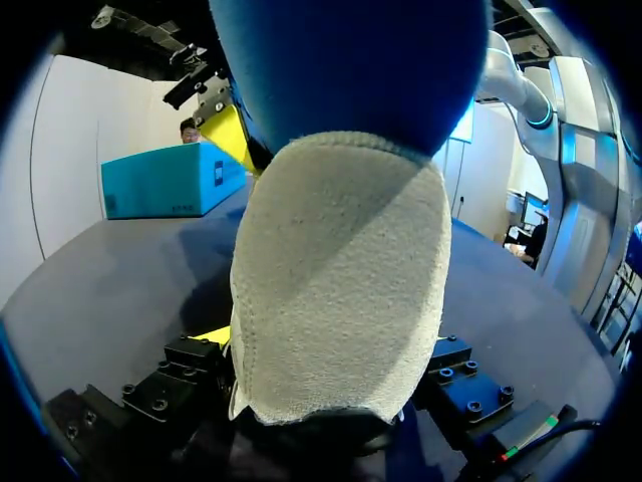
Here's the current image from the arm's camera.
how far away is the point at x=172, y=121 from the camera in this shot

Close to 1.693 meters.

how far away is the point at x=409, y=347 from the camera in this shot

Close to 0.047 meters.

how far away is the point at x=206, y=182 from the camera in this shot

Close to 0.357 meters.

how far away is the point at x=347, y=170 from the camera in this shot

Close to 0.044 meters.

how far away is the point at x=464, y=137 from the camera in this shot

Close to 1.169 meters.

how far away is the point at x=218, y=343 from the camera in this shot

Close to 0.067 meters.

